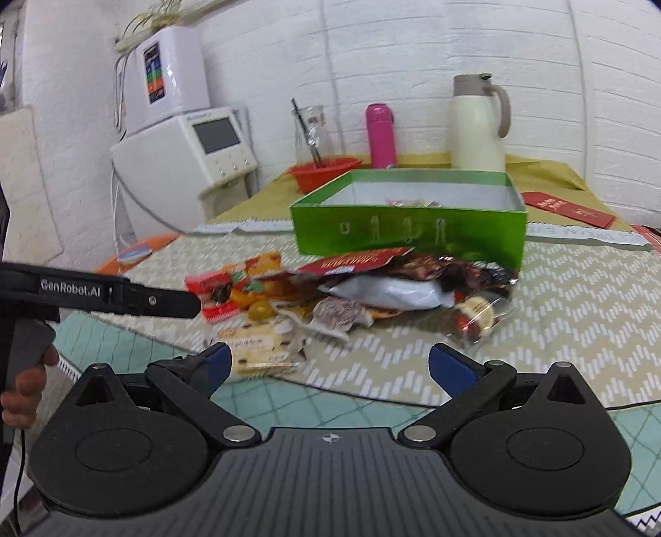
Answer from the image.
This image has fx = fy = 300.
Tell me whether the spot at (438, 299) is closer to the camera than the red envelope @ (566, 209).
Yes.
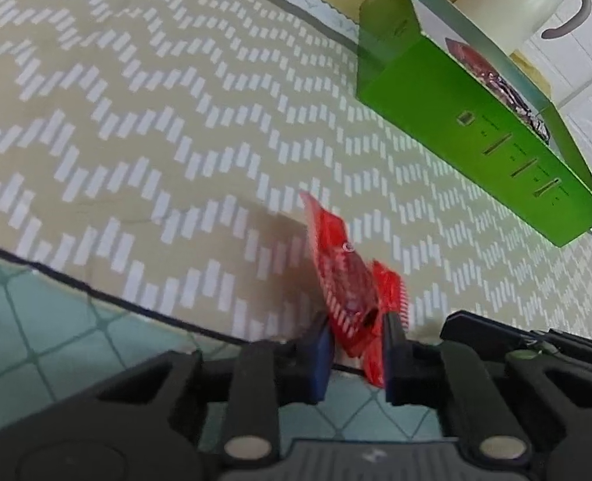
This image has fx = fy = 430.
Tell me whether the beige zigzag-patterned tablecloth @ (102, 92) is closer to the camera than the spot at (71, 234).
No.
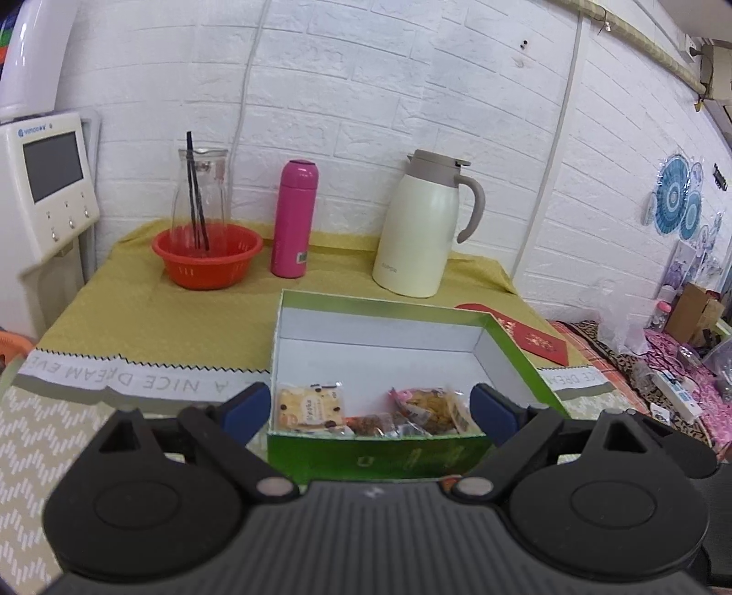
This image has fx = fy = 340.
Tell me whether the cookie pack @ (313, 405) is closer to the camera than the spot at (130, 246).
Yes.
